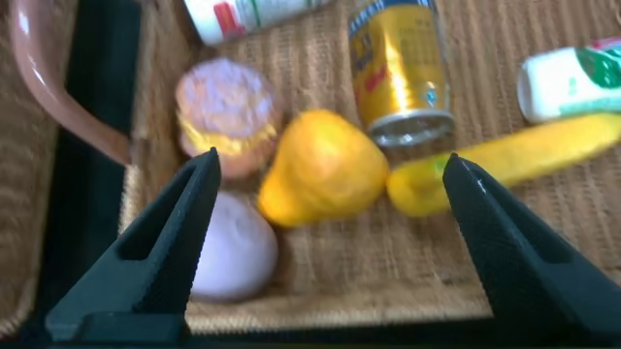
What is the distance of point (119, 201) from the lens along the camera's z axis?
0.781ft

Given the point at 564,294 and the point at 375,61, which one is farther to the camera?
the point at 375,61

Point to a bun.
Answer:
(228,111)

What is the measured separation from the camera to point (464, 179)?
0.361ft

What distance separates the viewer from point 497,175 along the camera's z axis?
0.688ft

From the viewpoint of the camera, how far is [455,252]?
0.756ft

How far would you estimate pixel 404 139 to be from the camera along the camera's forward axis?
0.236 metres

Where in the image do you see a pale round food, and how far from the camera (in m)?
(233, 257), 0.180 m

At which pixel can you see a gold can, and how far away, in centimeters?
(401, 68), 19.6 centimeters

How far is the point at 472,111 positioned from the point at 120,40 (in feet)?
1.006

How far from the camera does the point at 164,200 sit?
3.76 inches

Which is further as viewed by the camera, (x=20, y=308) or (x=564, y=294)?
(x=20, y=308)

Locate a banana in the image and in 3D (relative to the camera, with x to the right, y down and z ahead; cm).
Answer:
[514,160], at (13.9, -1.2, 21.0)

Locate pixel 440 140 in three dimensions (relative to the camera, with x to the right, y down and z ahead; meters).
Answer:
(0.106, -0.030, 0.253)

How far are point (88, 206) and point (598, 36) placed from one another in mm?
452

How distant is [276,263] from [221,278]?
0.055 meters

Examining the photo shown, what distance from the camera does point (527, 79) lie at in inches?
9.11

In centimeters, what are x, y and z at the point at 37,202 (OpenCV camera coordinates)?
(-19.4, 1.7, 22.2)

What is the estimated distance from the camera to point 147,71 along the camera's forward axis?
18.8 centimetres

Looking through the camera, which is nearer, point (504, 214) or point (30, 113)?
point (504, 214)

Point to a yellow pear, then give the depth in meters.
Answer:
(321, 170), 0.178 meters

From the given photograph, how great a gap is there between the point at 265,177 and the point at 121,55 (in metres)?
0.170
